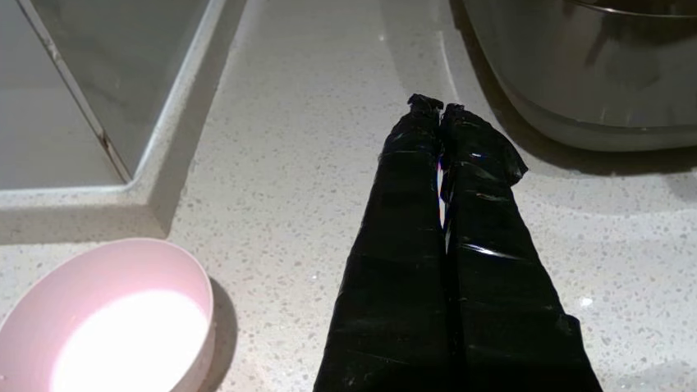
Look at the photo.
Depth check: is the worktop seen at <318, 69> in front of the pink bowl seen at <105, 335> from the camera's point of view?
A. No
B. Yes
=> A
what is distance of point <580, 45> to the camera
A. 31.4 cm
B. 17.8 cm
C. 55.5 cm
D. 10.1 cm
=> A
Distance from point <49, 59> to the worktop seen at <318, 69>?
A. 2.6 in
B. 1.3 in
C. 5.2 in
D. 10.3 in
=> D
